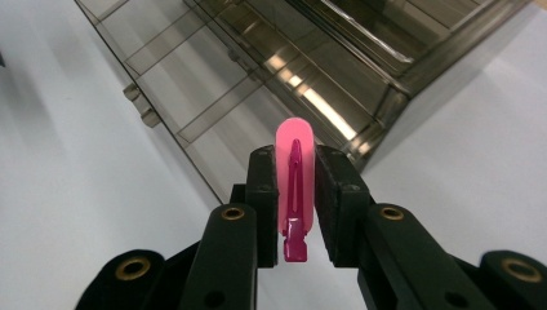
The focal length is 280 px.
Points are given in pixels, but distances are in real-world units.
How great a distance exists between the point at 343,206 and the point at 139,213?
174mm

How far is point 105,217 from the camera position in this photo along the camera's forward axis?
205 millimetres

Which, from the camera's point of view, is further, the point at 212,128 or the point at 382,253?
the point at 212,128

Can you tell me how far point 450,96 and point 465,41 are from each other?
0.11 metres

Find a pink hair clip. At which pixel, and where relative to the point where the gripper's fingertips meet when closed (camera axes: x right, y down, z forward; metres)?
[294,187], offset (-0.001, 0.003, -0.013)

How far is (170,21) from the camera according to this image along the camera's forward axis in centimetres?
26.6

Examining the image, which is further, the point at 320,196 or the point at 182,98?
the point at 182,98

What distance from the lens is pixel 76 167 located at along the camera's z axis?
0.22 metres

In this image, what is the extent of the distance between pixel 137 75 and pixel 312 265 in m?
0.21

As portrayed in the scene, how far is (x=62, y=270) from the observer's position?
0.639 ft

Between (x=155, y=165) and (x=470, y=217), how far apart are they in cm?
22.1

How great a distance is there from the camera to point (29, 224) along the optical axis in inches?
8.26

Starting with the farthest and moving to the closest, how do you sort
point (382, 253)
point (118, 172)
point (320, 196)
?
point (118, 172), point (320, 196), point (382, 253)

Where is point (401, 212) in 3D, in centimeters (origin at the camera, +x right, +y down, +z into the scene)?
(3.4, 1.5, 7.3)

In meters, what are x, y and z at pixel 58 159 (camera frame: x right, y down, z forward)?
(-0.174, 0.003, 0.226)

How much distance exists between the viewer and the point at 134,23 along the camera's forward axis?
270 millimetres

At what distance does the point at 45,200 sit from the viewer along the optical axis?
21.5cm

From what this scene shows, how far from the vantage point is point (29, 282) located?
19.4 cm
